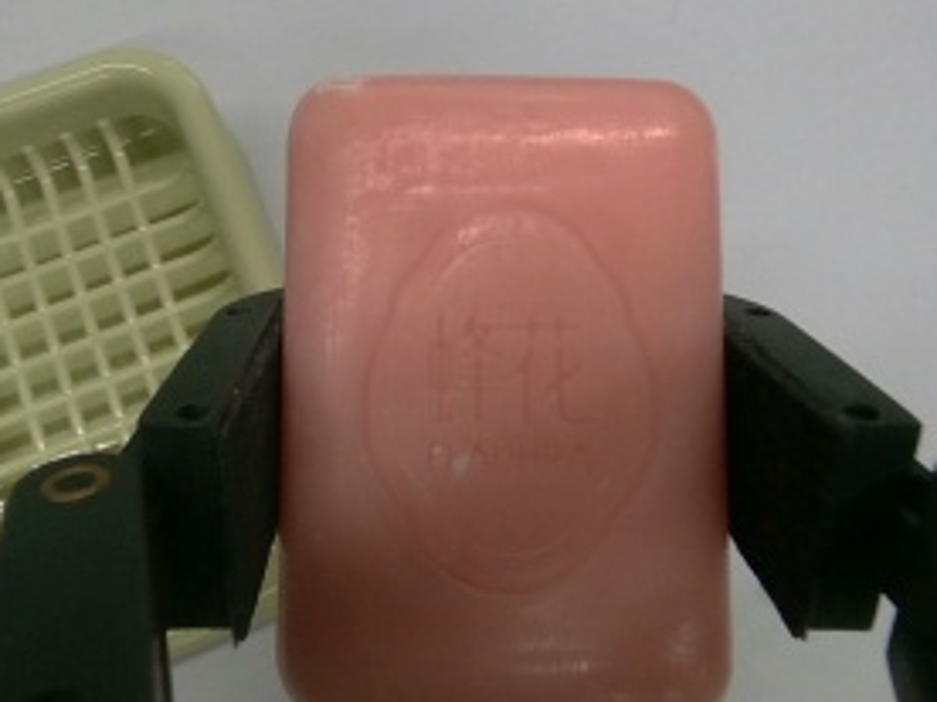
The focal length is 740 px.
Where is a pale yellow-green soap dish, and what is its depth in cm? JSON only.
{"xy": [42, 225], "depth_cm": 16.3}
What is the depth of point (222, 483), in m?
0.07
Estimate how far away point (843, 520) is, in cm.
7.0
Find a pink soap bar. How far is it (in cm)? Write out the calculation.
Location: (504, 462)
Endpoints: (286, 393), (721, 393)
Span in the image = 721 - 286 = 435 px
Real span ≈ 4.9 cm
Depth = focal length · real span / span in the image = 740 · 4.9 / 435 = 8.3 cm
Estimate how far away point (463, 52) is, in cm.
19.1
